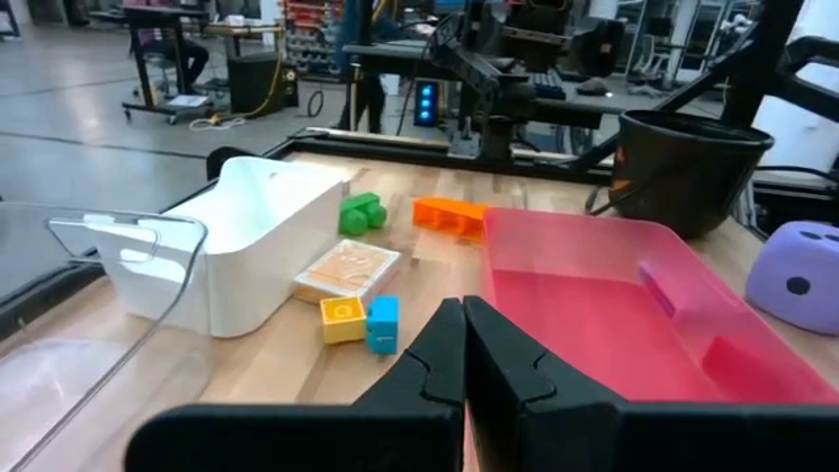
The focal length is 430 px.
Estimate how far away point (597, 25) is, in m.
0.477
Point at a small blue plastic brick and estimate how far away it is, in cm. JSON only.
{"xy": [383, 310], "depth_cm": 32.5}
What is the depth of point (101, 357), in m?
0.304
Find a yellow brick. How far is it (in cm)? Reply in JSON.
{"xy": [342, 314], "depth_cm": 33.4}
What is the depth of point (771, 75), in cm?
61.4
